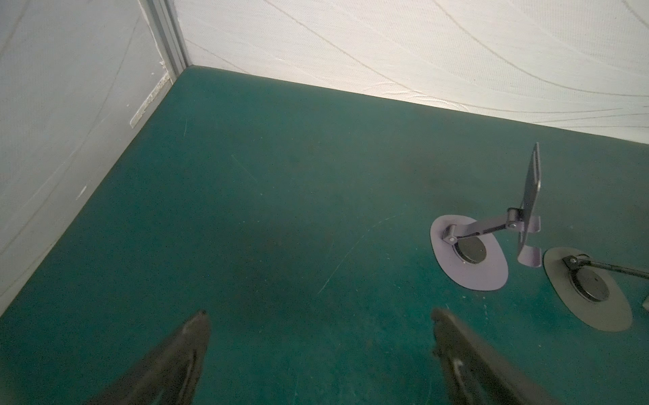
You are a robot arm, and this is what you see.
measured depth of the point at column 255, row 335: 18.9 centimetres.
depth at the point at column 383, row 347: 19.5 centimetres.
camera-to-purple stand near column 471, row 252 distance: 24.6 centimetres.
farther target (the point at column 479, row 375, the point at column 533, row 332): The point at column 533, row 332.
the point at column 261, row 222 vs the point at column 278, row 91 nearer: The point at column 261, row 222.
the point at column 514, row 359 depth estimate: 20.1 centimetres.
